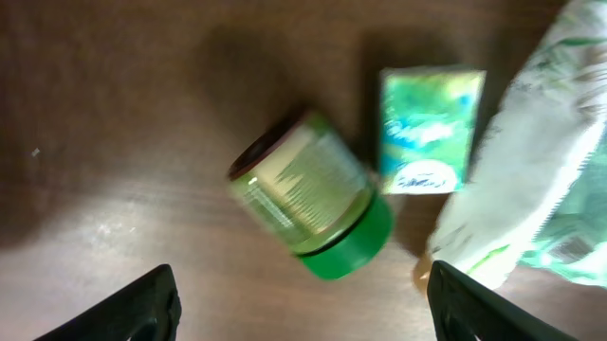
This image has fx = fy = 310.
Relative to the camera, the surface at (144, 182) sits at a depth of 23.7 centimetres.
The distance between the camera and the surface at (179, 151) comes out to 22.4 centimetres.
Of the surface at (158, 188) and the surface at (421, 46), the lower depth value goes to the surface at (421, 46).
The distance between the camera and the surface at (104, 107) comes out to 21.5 centimetres.
As far as I can tell, the surface at (236, 327) is 29.2 centimetres from the camera.
The depth of the surface at (462, 233) is 19.4 centimetres.
The distance separating the surface at (179, 151) and the surface at (421, 46) is roughly 17.6 centimetres.
